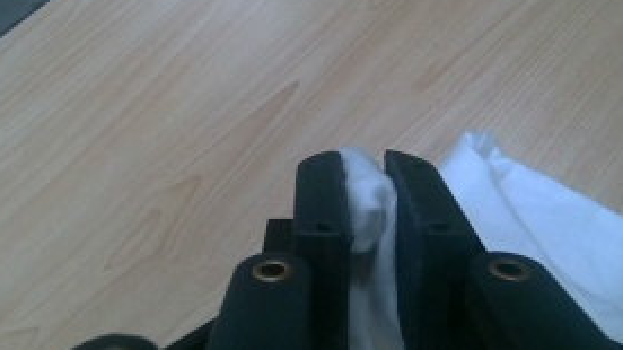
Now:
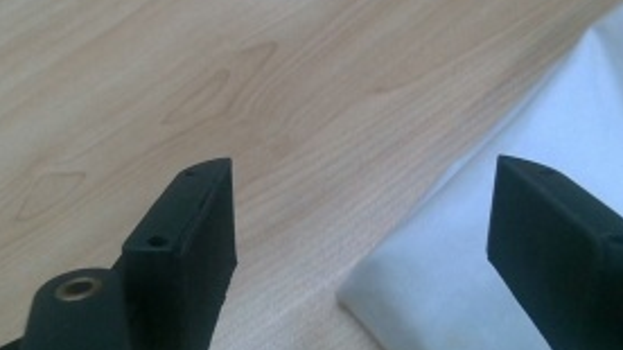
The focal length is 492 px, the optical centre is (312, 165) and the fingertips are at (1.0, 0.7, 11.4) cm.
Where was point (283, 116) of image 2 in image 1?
[210, 248]
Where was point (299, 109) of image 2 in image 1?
[224, 239]
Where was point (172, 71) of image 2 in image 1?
[110, 215]
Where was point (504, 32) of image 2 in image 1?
[401, 137]
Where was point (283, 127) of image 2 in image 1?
[211, 259]
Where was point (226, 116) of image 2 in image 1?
[160, 254]
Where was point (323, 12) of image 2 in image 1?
[240, 139]
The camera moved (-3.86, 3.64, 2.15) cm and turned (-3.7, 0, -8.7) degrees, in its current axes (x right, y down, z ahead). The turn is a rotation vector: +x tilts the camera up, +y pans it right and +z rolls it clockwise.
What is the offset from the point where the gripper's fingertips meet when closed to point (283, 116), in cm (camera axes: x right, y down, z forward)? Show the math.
In image 1: (210, 248)
Lens distortion: small
Without the rotation = (210, 248) rotated by (3.7, 0, 8.7) degrees = (202, 200)
Shift in y = 200 - 116 = 84 px
Pixels from centre = 200 - 165 = 35 px
Depth = (focal length * move down - pixels from centre * move ahead) / shift = (492 * 3.64 - 35 * 2.15) / 84 = (1790.88 - 75.25) / 84 = 1715.63 / 84 = 20.4 cm
Right of the camera = (x - centre x) * depth / focal length = (283 - 312) * 20.4 / 492 = -1.2 cm
Down from the camera = (y - centre y) * depth / focal length = (116 - 165) * 20.4 / 492 = -2.0 cm
From the fingertips = (right, down, depth) - fingertips = (-1.2, -2.0, 20.4) - (1.0, 0.7, 11.4) = (-2.2, -2.7, 9.0) cm
If I closed now, would that point be between the fingertips? no
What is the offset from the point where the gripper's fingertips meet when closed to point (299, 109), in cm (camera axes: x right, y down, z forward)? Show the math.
In image 1: (224, 239)
Lens distortion: small
Without the rotation = (224, 239) rotated by (3.7, 0, 8.7) degrees = (217, 193)
Shift in y = 193 - 109 = 84 px
Pixels from centre = 193 - 165 = 28 px
Depth = (focal length * move down - pixels from centre * move ahead) / shift = (492 * 3.64 - 28 * 2.15) / 84 = (1790.88 - 60.2) / 84 = 1730.68 / 84 = 20.6 cm
Right of the camera = (x - centre x) * depth / focal length = (299 - 312) * 20.6 / 492 = -0.5 cm
Down from the camera = (y - centre y) * depth / focal length = (109 - 165) * 20.6 / 492 = -2.3 cm
From the fingertips = (right, down, depth) - fingertips = (-0.5, -2.3, 20.6) - (1.0, 0.7, 11.4) = (-1.5, -3.0, 9.2) cm
If I closed now, would that point be between the fingertips? no
